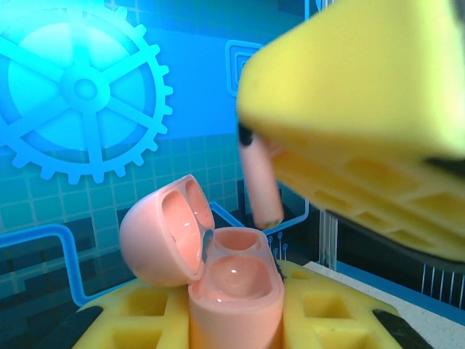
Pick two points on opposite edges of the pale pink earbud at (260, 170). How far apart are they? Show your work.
Physical size ≈ 1.8 cm
Edge pixels: (258, 136), (264, 228)
Apparent size = √((264 − 258)² + (228 − 136)²) = 92 px
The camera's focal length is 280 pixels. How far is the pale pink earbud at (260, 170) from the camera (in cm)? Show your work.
Distance from the camera = focal length × physical size / apparent size = 280 × 1.8 / 92 = 5.5 cm
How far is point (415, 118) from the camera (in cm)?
3.3
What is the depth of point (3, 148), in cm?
37.6
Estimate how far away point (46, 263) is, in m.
0.420
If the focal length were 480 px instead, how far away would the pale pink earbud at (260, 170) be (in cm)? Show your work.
Distance from the camera = focal length × physical size / apparent size = 480 × 1.8 / 92 = 9.4 cm
